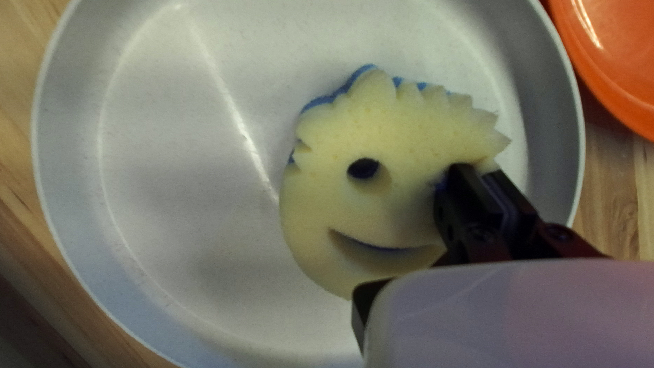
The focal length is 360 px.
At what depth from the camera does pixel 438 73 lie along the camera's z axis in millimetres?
167

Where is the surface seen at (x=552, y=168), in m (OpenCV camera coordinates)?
(0.112, -0.012, 0.178)

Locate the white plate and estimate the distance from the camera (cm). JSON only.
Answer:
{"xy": [171, 156], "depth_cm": 18.1}

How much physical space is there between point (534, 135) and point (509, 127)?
0.47 inches

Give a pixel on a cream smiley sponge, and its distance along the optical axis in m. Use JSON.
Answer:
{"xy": [394, 136], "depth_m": 0.140}

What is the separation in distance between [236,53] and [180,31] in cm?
2.5

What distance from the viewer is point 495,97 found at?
0.17m

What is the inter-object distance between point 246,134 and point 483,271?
0.13m

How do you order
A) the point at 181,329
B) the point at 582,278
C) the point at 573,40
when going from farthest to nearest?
the point at 181,329 → the point at 573,40 → the point at 582,278

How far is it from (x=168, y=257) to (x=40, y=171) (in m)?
0.07

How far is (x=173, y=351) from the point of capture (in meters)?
0.21

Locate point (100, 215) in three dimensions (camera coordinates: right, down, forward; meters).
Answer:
(-0.118, 0.012, 0.189)

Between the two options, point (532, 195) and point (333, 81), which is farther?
point (532, 195)

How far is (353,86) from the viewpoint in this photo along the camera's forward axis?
0.454 ft

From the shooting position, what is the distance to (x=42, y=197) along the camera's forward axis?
0.16 m

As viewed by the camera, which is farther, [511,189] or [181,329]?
[181,329]

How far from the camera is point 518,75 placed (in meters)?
0.17

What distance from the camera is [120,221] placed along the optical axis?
7.63 inches

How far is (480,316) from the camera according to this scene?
0.07m
